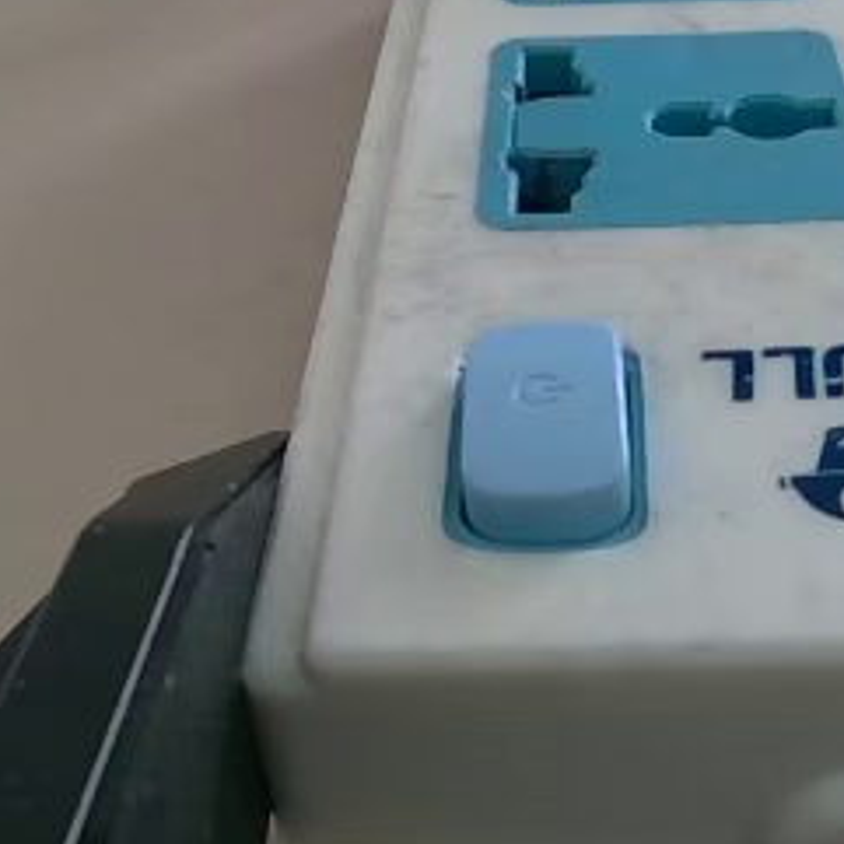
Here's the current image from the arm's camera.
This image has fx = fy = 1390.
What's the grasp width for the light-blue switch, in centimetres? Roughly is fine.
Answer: approximately 1 centimetre
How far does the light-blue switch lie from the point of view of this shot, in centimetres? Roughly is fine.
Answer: approximately 9 centimetres
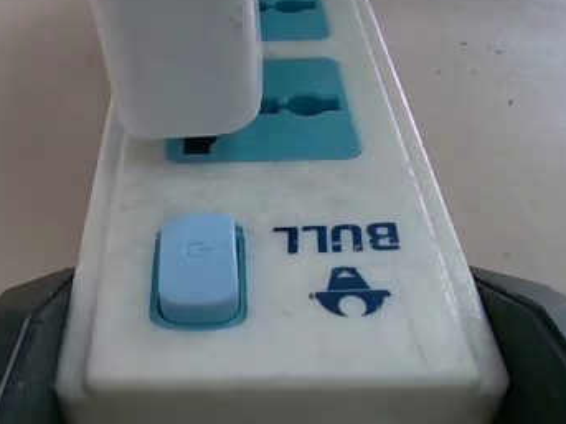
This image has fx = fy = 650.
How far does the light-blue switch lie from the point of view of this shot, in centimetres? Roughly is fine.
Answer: approximately 9 centimetres
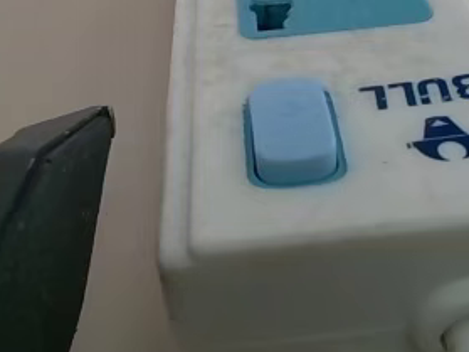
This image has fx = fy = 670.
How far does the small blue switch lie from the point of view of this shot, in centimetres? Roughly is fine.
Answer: approximately 8 centimetres
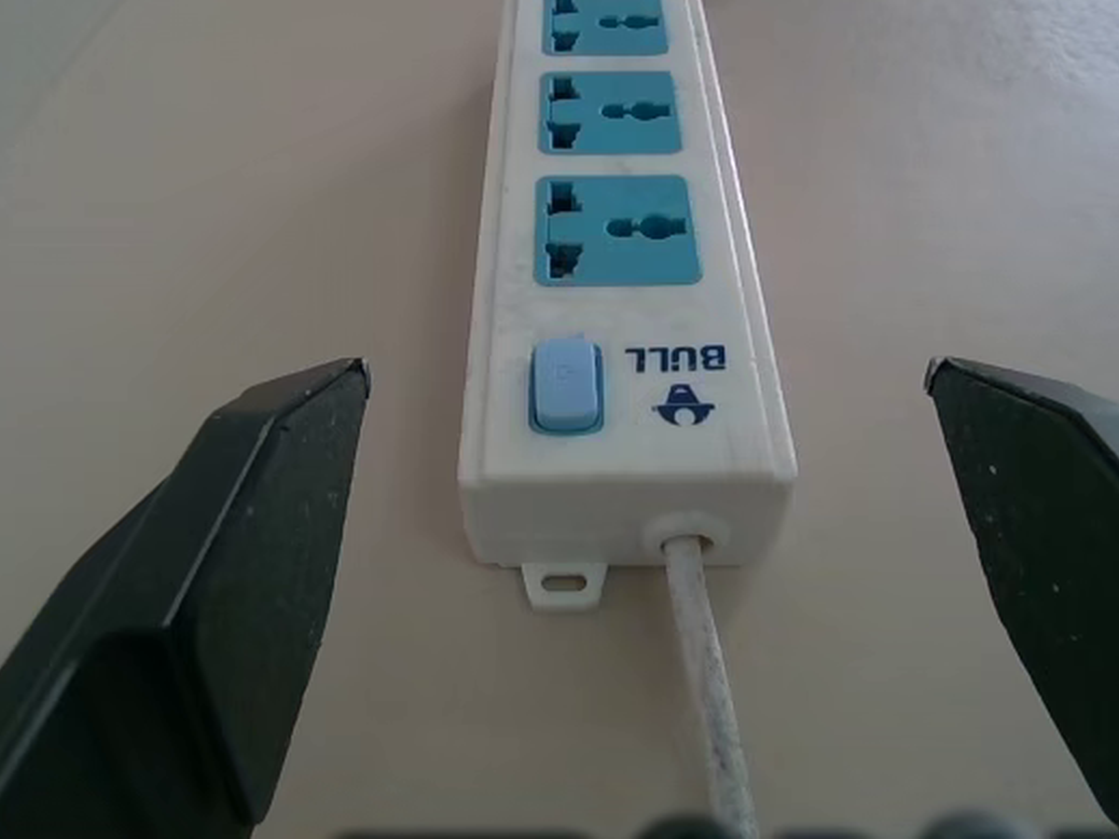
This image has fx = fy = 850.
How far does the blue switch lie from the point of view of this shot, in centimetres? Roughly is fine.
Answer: approximately 15 centimetres
